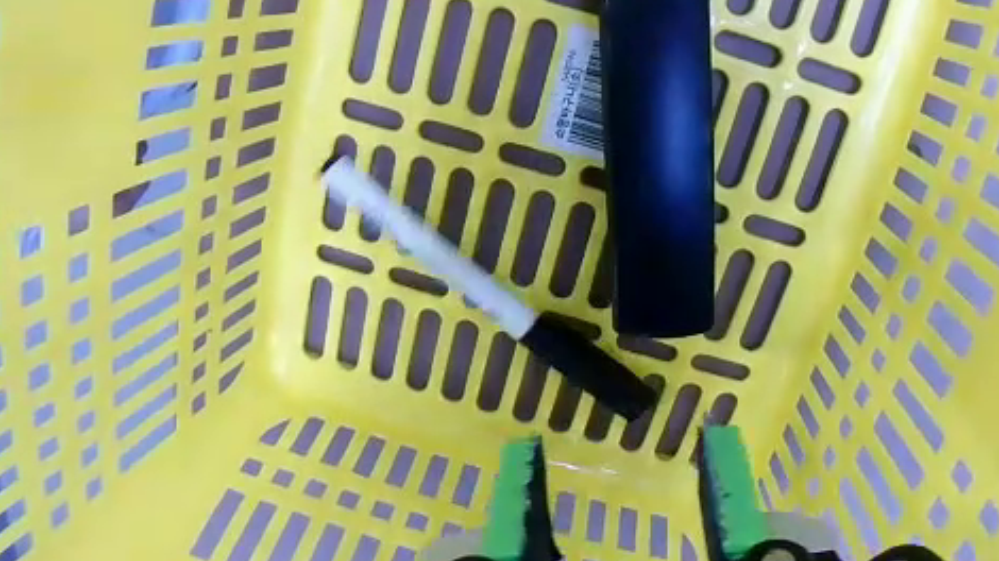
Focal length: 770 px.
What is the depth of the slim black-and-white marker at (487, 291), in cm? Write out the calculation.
Actual span ≈ 13.6 cm
Edge pixels: (325, 169), (644, 409)
Span in pixels = √((644 − 325)² + (409 − 169)²) = 399 px
Distance from the camera = focal length × actual span ÷ span in pixels = 770 × 13.6 ÷ 399 = 26.2 cm
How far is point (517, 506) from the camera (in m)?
0.122
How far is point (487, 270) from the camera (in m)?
0.261
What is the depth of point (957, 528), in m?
0.154
